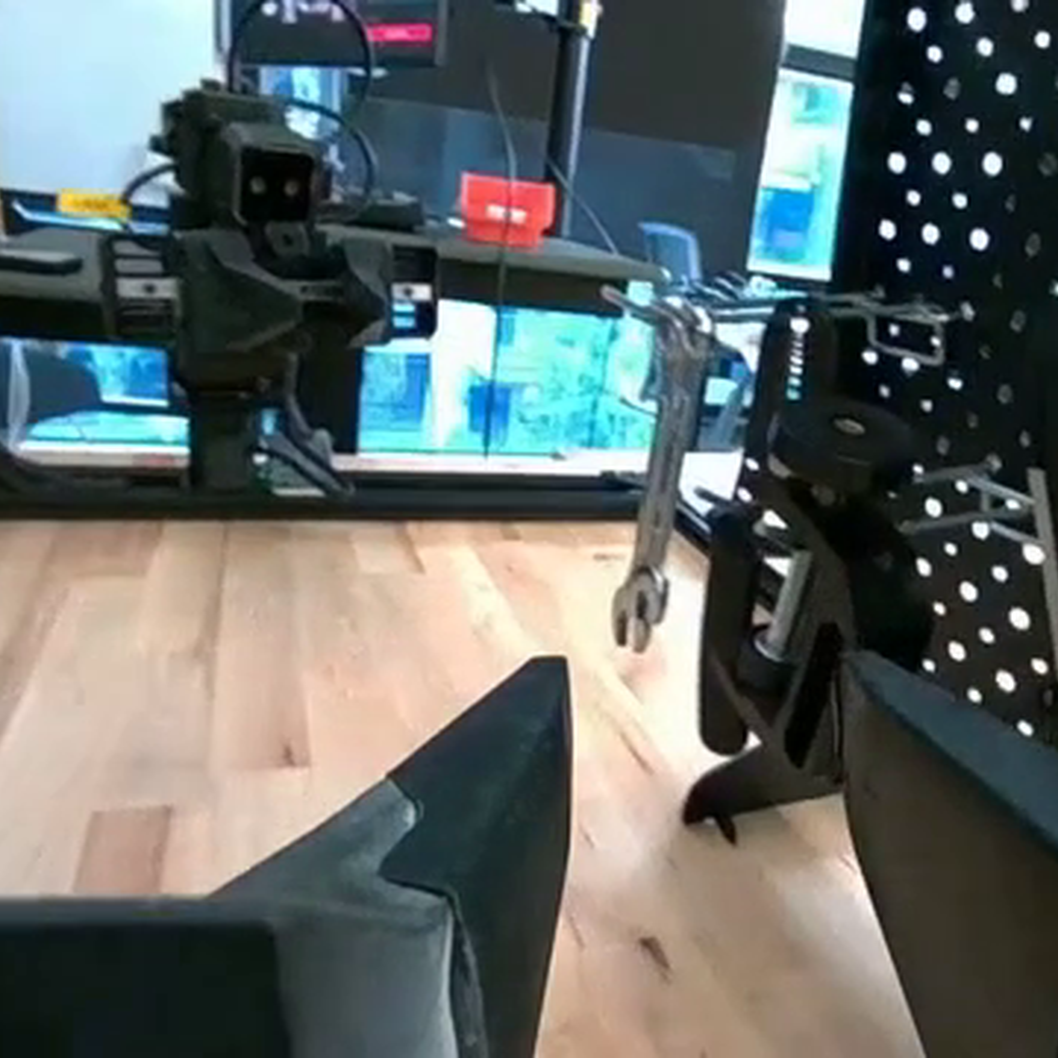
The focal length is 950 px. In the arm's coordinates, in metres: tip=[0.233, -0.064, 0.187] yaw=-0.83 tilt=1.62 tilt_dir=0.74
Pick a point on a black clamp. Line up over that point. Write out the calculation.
Black clamp: pixel (794, 589)
Where the gripper would land: below the image
Gap right in the image ≈ 0.047 m
Gap up in the image ≈ 0.159 m
Image right, in the arm's axes = (cos(yaw), sin(yaw)) = (cos(-0.83), sin(-0.83)) = (0.675, -0.738)
Image up, in the arm's axes = (-sin(yaw), cos(yaw)) = (0.738, 0.675)
Move = gap right * image right + gap up * image up = 0.047 * (0.675, -0.738) + 0.159 * (0.738, 0.675) = (0.149, 0.073) m
New position = tip + move = (0.233, -0.064) + (0.149, 0.073) = (0.382, 0.009) m
Length of the move = sqrt(0.149^2 + 0.073^2) = 0.166 m
Lined up already (within 0.02 m)? 0.166 >= 0.02, so no
